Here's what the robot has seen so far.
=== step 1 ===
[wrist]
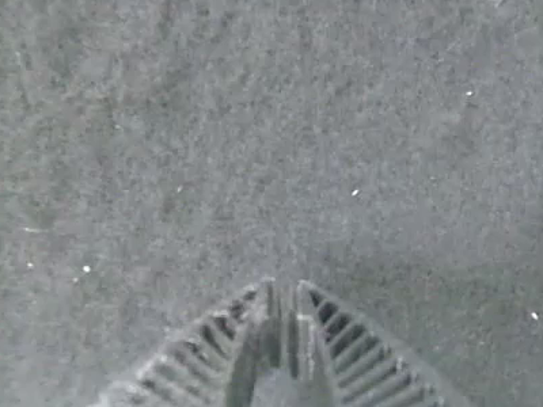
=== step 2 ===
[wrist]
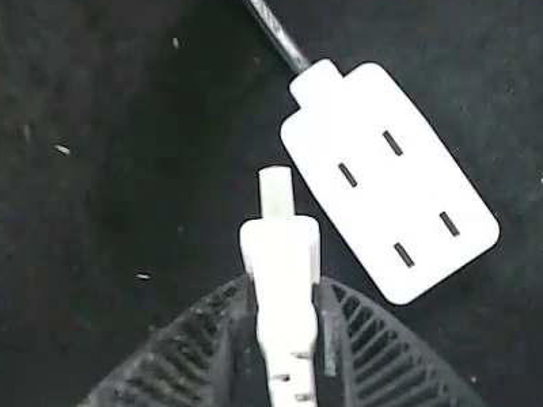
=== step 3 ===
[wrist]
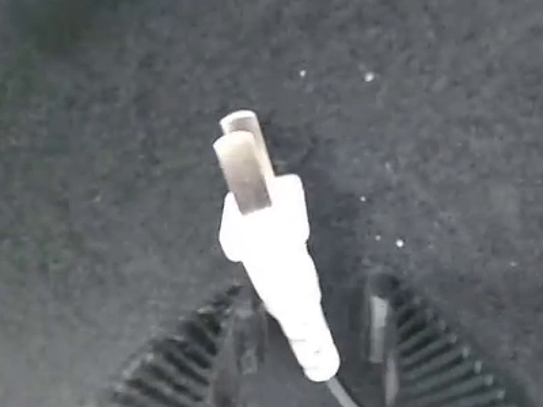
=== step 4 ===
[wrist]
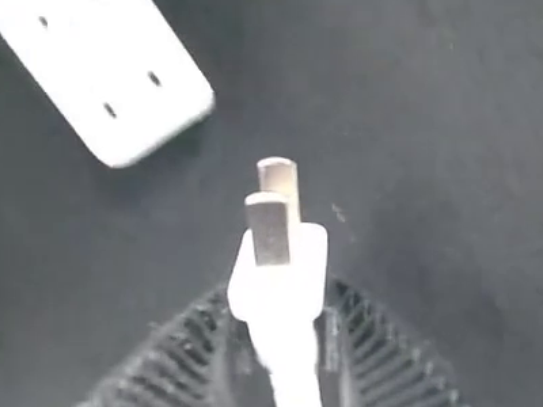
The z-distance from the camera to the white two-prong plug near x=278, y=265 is 11.0 cm.
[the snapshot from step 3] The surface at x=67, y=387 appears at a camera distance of 14.1 cm.
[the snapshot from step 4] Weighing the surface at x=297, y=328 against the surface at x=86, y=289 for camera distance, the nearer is the surface at x=297, y=328.
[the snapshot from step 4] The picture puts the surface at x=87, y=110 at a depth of 14.7 cm.
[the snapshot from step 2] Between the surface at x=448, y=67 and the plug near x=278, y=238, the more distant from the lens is the surface at x=448, y=67.
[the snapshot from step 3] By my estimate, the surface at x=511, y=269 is 12.3 cm from the camera.
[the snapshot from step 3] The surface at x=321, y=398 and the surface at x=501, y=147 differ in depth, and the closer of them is the surface at x=501, y=147.
